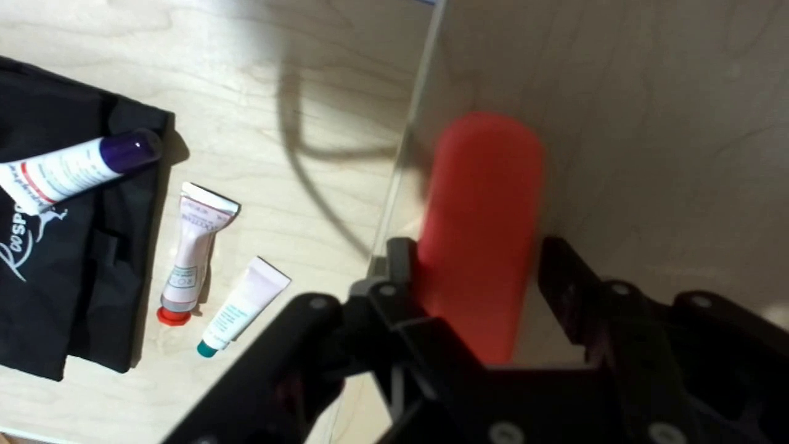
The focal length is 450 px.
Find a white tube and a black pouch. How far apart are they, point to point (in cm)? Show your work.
White tube: pixel (264, 282), depth ≈ 26.0 cm
Black pouch: pixel (75, 247), depth ≈ 24.1 cm
Gap across the image ≈ 9.7 cm
Depth gap = 26.0 - 24.1 = 1.9 cm
Straight-line distance = √(gap across the image² + depth gap²) = √(9.7² + 1.9²) = 9.9 cm
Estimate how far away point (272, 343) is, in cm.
10.1
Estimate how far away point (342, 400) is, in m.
0.20
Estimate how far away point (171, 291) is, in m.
0.24
